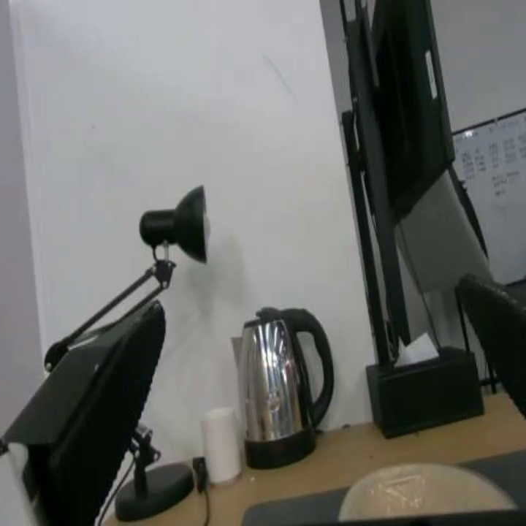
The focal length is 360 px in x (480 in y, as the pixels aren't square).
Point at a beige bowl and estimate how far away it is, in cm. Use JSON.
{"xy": [410, 490], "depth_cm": 38.3}
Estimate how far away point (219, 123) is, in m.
0.891
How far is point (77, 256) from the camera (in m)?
0.928
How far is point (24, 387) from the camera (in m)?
0.858
